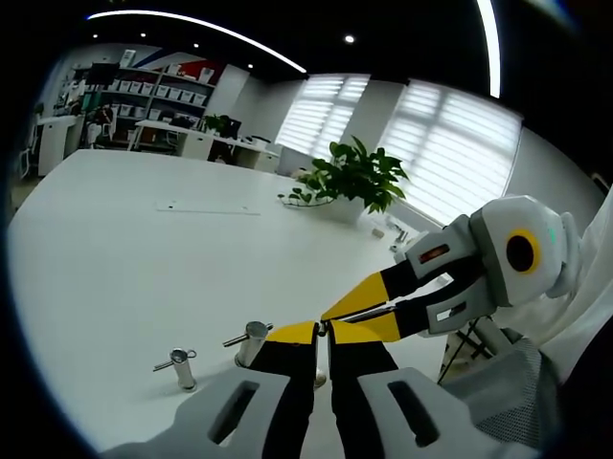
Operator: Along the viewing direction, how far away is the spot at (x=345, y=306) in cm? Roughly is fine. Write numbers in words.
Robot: Twelve centimetres
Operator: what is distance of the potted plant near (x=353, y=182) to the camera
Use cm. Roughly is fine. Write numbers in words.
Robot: Seventy-eight centimetres
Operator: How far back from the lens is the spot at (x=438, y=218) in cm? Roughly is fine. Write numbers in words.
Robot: Two hundred nine centimetres
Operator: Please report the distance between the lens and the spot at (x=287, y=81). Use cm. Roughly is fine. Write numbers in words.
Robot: Three hundred eighty-two centimetres
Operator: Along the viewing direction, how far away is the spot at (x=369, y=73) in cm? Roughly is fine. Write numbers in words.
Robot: Two hundred fifty-six centimetres
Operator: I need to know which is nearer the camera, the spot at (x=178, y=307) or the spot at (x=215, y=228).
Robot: The spot at (x=178, y=307)
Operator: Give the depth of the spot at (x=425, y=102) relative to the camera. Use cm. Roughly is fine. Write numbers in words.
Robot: Two hundred eight centimetres
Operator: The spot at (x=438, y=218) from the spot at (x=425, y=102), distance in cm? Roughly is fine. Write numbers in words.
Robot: One hundred sixty-one centimetres
